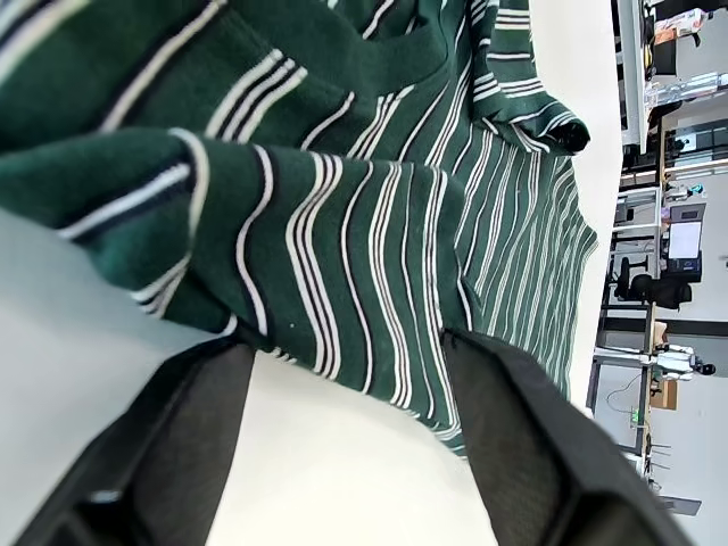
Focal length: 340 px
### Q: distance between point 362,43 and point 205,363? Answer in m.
About 0.115 meters apart.

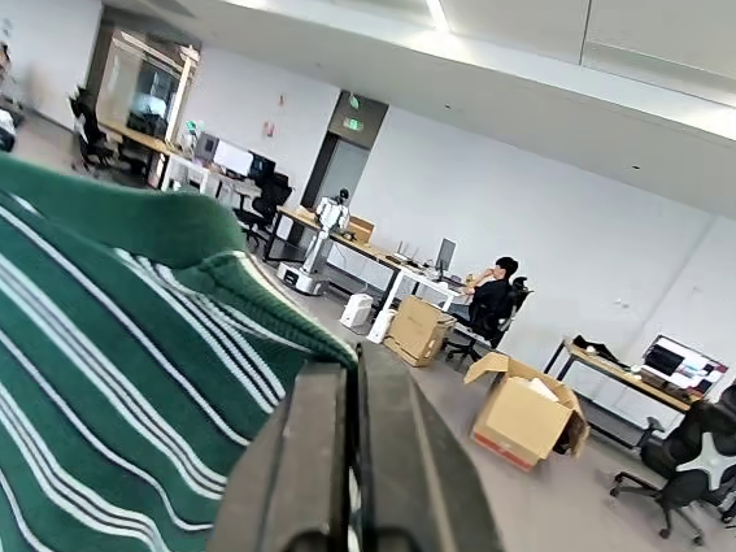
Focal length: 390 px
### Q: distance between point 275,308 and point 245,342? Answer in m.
About 0.018 meters apart.

